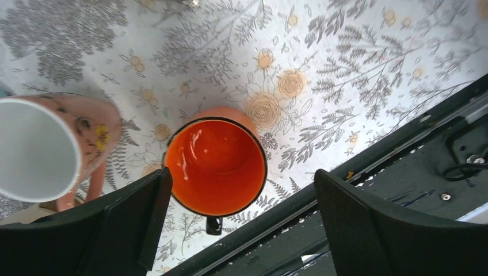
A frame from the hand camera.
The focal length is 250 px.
Would a robot be mistaken if it reported that the black base rail at (374, 172) appears right of the salmon-pink mug at (40, 149) in the camera image?
no
Suppose the black base rail at (374, 172) got nudged directly away from the bright orange mug at (216, 167). Would it move to the right or left in the image?
right
Should I tell a person facing the camera to turn to their left from the salmon-pink mug at (40, 149) to find the bright orange mug at (216, 167)?
yes
If a depth cutoff kept only the closer of the black base rail at (374, 172) and the salmon-pink mug at (40, 149), would the black base rail at (374, 172) be kept?
no
